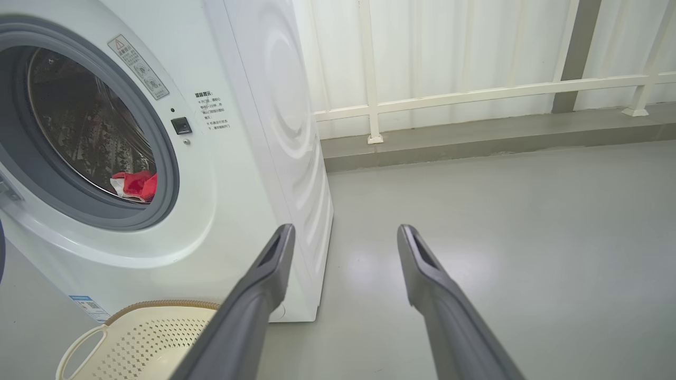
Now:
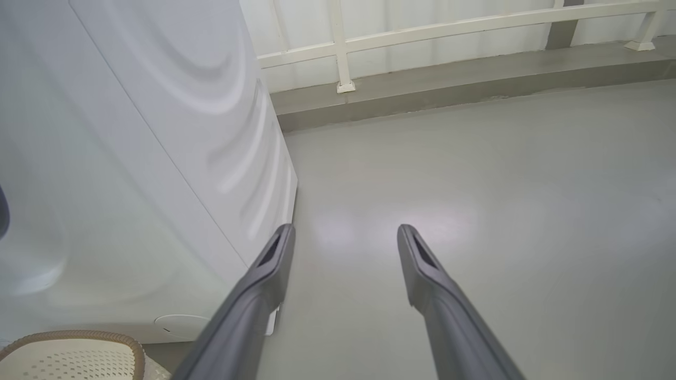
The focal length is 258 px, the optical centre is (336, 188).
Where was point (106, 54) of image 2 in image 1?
[262, 125]
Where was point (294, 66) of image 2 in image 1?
[334, 121]
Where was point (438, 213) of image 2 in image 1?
[449, 243]
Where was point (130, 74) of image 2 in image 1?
[268, 135]
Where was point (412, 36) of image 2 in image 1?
[432, 102]
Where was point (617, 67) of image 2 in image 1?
[613, 130]
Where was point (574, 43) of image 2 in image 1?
[577, 108]
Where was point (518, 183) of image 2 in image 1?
[519, 223]
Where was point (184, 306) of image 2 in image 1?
hidden
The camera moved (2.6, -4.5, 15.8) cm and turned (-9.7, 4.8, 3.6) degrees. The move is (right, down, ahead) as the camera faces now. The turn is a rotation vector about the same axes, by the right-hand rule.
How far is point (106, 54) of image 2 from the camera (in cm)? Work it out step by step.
In image 1: (262, 125)
Lens distortion: too large to triangulate
Depth by eye ≈ 18.4 cm
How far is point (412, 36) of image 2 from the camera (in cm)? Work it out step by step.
In image 1: (432, 102)
Lens distortion: small
Corrected for the turn = (432, 102) rotated by (9.7, -4.8, -3.6) degrees = (407, 48)
Parallax in y = 48 - 36 = 12 px
Pixels from centre = 48 - 188 = -140 px
Depth = (focal length · move down - pixels from centre · move ahead) / parallax = (258 · (-4.5) - (-140) · 15.8) / 12 = (-1161 - (-2212)) / 12 = 1051 / 12 = 87.6 cm
